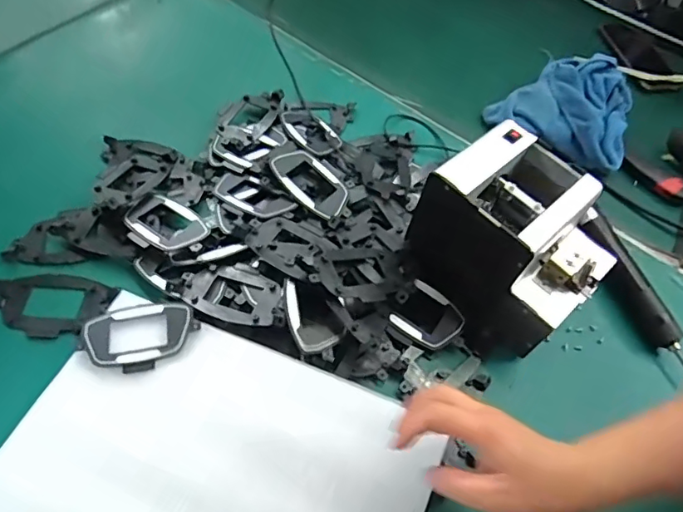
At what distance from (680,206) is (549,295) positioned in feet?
1.083

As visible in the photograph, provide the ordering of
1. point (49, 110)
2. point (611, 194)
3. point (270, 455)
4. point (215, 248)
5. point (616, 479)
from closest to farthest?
1. point (616, 479)
2. point (270, 455)
3. point (215, 248)
4. point (611, 194)
5. point (49, 110)

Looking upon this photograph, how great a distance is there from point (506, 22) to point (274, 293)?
0.749m

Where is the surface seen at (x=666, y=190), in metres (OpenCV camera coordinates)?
(0.444, -0.089, 0.719)

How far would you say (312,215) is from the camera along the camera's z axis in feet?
1.991

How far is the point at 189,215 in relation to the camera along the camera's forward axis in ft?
1.948

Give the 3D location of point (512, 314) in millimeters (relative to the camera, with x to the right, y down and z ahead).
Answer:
(171, 59, 527)

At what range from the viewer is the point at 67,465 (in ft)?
1.453

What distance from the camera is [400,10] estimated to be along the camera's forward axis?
3.359ft

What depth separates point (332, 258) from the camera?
0.557m

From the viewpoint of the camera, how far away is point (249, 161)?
2.114ft

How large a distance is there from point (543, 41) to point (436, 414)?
84.8 cm

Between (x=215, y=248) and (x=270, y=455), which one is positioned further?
(x=215, y=248)

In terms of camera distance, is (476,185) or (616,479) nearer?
(616,479)

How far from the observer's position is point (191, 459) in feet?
1.509

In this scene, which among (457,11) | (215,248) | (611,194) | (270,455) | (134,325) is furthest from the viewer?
(457,11)

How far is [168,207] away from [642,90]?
2.443ft

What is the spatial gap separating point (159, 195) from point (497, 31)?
0.726m

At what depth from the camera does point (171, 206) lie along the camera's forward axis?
0.601 meters

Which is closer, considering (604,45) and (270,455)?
(270,455)

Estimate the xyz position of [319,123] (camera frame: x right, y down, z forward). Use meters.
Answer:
(-0.029, -0.178, 0.706)

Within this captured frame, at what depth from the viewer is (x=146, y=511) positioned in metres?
0.435

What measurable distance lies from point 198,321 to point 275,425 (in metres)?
0.129
